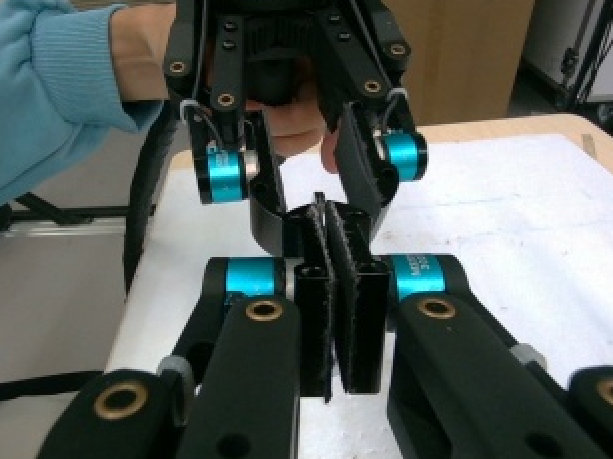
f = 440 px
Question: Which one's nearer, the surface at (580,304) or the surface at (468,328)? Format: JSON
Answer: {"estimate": "surface at (468,328)"}

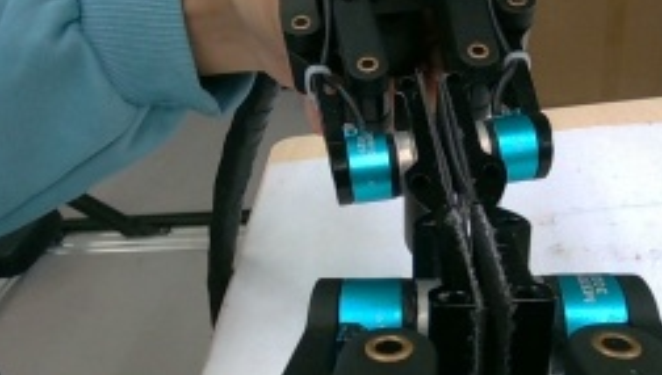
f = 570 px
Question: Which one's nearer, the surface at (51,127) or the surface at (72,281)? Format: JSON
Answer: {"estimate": "surface at (51,127)"}

